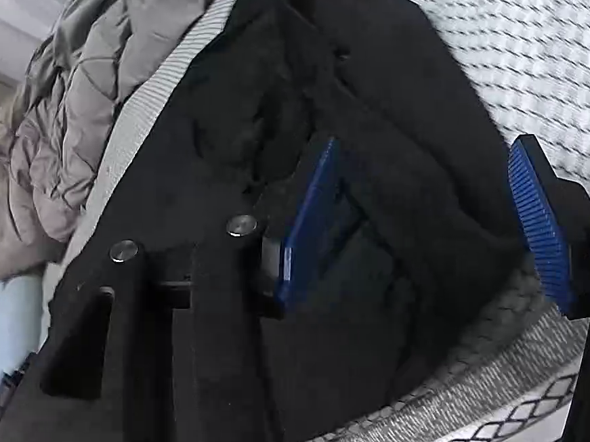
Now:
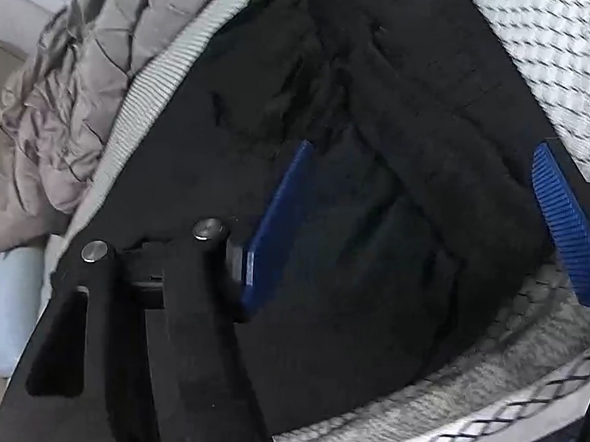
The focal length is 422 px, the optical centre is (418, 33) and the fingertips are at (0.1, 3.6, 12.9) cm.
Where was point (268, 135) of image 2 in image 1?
[244, 161]
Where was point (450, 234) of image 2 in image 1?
[409, 261]
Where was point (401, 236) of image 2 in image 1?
[364, 263]
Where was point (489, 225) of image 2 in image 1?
[446, 253]
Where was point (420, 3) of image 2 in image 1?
[383, 28]
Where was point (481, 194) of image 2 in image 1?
[438, 222]
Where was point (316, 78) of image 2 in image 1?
[283, 107]
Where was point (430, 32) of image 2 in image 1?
[391, 58]
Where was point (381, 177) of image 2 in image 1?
[344, 203]
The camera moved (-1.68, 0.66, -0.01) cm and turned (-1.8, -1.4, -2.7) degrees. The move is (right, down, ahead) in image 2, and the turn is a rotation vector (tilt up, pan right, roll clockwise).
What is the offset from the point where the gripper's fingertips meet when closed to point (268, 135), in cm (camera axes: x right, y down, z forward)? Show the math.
In image 1: (244, 161)
Lens distortion: too large to triangulate
Depth ~ 27.1 cm
Right of the camera ~ -10.3 cm
Down from the camera ~ 7.0 cm
Offset = (right, down, depth) - fingertips = (-10.3, 7.0, 27.1) - (0.1, 3.6, 12.9) = (-10.4, 3.4, 14.2) cm
Would the fingertips close on that exact spot? no
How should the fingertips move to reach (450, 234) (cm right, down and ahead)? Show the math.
In image 1: (409, 261)
Lens distortion: too large to triangulate
Depth ~ 15.2 cm
Right of the camera ~ 1.3 cm
Down from the camera ~ 7.9 cm
Offset = (right, down, depth) - fingertips = (1.3, 7.9, 15.2) - (0.1, 3.6, 12.9) = (1.2, 4.3, 2.3) cm
Would the fingertips close on that exact spot? no
